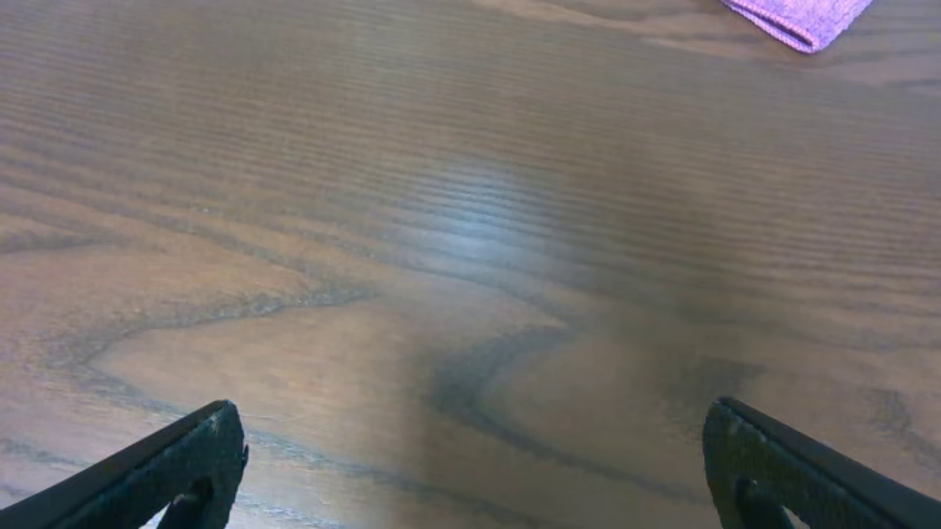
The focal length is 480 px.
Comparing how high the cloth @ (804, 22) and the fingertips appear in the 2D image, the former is higher.
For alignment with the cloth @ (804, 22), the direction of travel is right.
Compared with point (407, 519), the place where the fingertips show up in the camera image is higher.
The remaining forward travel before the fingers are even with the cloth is 23.2 centimetres.
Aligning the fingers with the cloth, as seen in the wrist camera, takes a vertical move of 8.4 centimetres up.
